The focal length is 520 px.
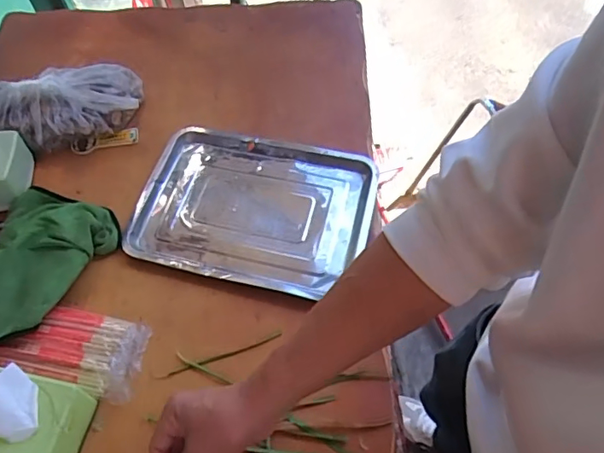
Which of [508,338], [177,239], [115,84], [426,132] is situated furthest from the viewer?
[426,132]

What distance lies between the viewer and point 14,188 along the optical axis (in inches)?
29.32

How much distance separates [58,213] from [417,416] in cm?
95.8

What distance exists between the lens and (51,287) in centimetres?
65.2

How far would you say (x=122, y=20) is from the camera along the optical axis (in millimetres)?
1018

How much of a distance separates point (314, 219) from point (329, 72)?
0.343 m

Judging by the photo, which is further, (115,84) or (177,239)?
(115,84)

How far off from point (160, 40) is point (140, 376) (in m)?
0.667

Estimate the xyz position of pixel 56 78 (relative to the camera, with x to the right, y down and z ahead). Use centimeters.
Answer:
(-40.7, -24.6, 81.2)

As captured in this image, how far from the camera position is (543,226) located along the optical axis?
38.9 centimetres

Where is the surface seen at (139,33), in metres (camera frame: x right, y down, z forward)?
(-0.332, -0.391, 1.006)

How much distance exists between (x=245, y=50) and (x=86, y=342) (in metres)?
0.626

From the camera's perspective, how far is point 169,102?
94.0 cm

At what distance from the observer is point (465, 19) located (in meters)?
2.107

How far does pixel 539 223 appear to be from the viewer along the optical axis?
0.386m

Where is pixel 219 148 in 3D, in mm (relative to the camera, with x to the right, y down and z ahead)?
(-136, -128, 824)

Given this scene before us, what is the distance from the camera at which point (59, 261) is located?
67.0 cm

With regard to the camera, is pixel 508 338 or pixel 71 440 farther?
pixel 71 440

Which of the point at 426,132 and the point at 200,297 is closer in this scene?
the point at 200,297

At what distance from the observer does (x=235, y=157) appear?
31.99 inches

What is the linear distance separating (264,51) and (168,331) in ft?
1.889

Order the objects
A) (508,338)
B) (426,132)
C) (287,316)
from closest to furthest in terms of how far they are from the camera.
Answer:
(508,338), (287,316), (426,132)

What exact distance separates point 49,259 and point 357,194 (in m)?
0.444
